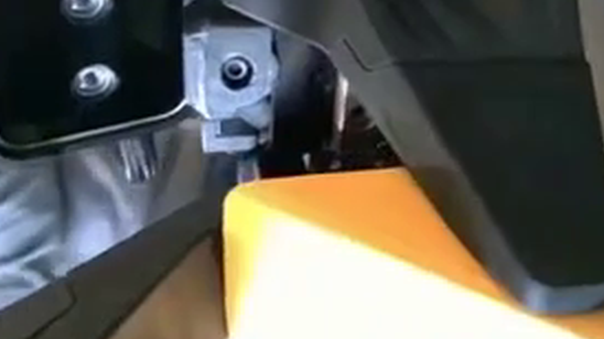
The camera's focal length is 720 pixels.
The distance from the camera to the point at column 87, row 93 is 15.4 centimeters.
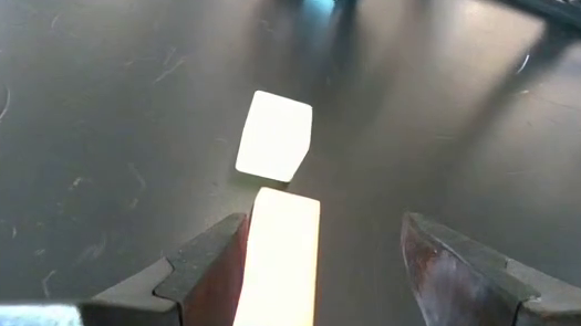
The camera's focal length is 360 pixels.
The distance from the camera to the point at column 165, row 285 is 6.2 centimeters.
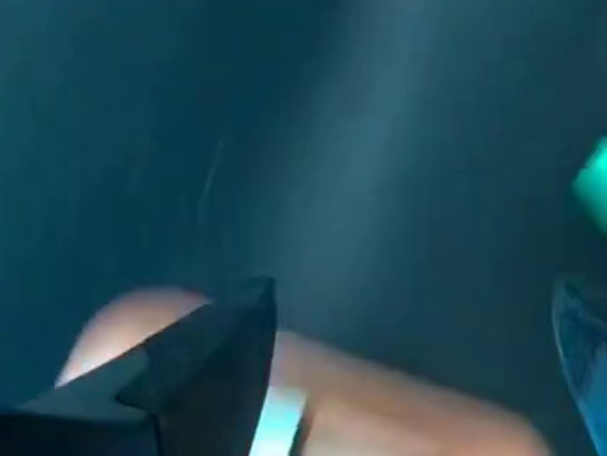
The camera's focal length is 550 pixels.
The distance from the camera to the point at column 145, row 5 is 24.7 centimeters.
